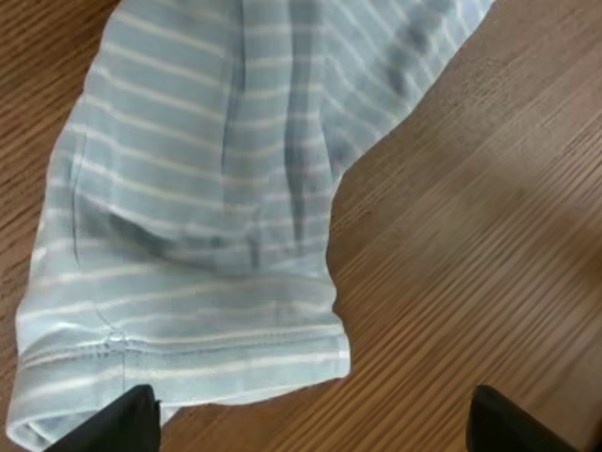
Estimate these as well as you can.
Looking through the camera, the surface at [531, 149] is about 25.5 centimeters away.
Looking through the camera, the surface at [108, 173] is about 16.3 centimeters away.
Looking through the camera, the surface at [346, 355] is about 19.8 centimeters away.
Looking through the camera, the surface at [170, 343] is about 16.0 centimeters away.
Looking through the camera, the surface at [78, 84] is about 16.2 centimeters away.
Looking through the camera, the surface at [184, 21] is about 17.0 centimeters away.
